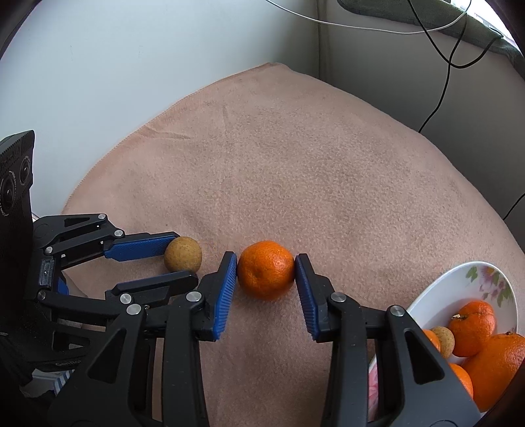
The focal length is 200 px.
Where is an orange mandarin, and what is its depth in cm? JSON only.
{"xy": [266, 270], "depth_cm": 10.6}
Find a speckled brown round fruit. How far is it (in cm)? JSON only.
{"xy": [183, 255], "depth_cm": 11.7}
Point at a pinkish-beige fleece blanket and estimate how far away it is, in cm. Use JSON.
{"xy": [295, 171], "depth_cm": 16.9}
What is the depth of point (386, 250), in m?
0.124
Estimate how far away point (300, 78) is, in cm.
25.1
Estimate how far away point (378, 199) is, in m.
0.144
